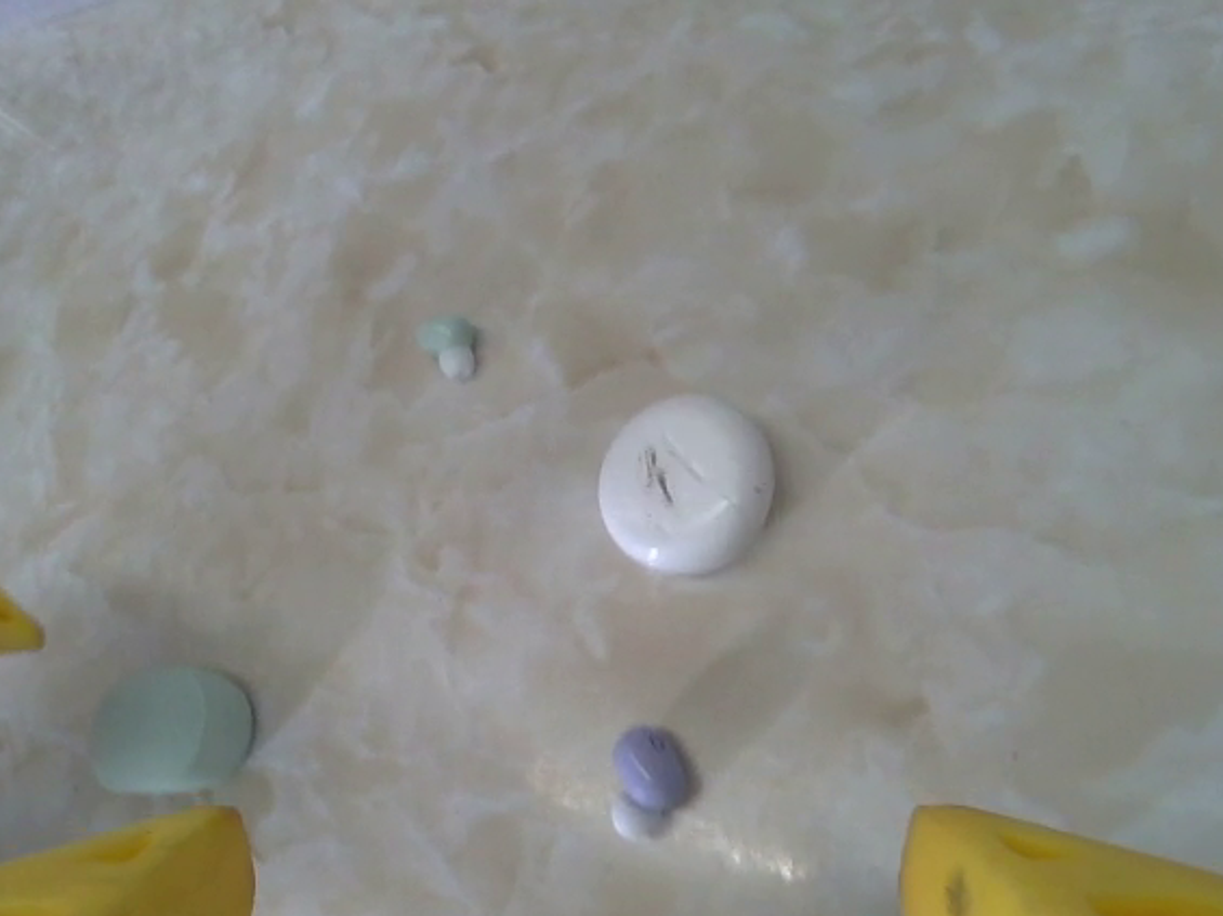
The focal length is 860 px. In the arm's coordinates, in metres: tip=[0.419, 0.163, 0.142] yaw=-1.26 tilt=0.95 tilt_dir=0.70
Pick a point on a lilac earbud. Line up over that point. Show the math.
Lilac earbud: pixel (648, 776)
Spot straight below the gripper: (832, 870)
Error right in the image: about -0.040 m
Error up in the image: about 0.022 m
Image right, in the arm's axes = (cos(yaw), sin(yaw)) = (cos(-1.26), sin(-1.26)) = (0.306, -0.952)
Image up, in the arm's axes = (-sin(yaw), cos(yaw)) = (0.952, 0.306)
Move = error right * image right + error up * image up = -0.040 * (0.306, -0.952) + 0.022 * (0.952, 0.306) = (0.009, 0.045) m
Goal = tip + move = (0.419, 0.163) + (0.009, 0.045) = (0.428, 0.208) m
Distance to move = sqrt(0.009^2 + 0.045^2) = 0.046 m
Already lined up (within 0.02 m)? 0.046 >= 0.02, so no
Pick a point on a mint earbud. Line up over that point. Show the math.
Mint earbud: pixel (451, 345)
Spot straight below the gripper: (832, 870)
Error right in the image: about -0.107 m
Error up in the image: about 0.171 m
Image right, in the arm's axes = (cos(yaw), sin(yaw)) = (cos(-1.26), sin(-1.26)) = (0.306, -0.952)
Image up, in the arm's axes = (-sin(yaw), cos(yaw)) = (0.952, 0.306)
Move = error right * image right + error up * image up = -0.107 * (0.306, -0.952) + 0.171 * (0.952, 0.306) = (0.130, 0.154) m
Goal = tip + move = (0.419, 0.163) + (0.130, 0.154) = (0.549, 0.317) m
Distance to move = sqrt(0.130^2 + 0.154^2) = 0.202 m
Already lined up (within 0.02 m)? 0.202 >= 0.02, so no
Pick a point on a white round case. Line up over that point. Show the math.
White round case: pixel (687, 483)
Spot straight below the gripper: (832, 870)
Error right in the image: about -0.022 m
Error up in the image: about 0.095 m
Image right, in the arm's axes = (cos(yaw), sin(yaw)) = (cos(-1.26), sin(-1.26)) = (0.306, -0.952)
Image up, in the arm's axes = (-sin(yaw), cos(yaw)) = (0.952, 0.306)
Move = error right * image right + error up * image up = -0.022 * (0.306, -0.952) + 0.095 * (0.952, 0.306) = (0.084, 0.050) m
Goal = tip + move = (0.419, 0.163) + (0.084, 0.050) = (0.503, 0.213) m
Distance to move = sqrt(0.084^2 + 0.050^2) = 0.098 m
Already lined up (within 0.02 m)? 0.098 >= 0.02, so no
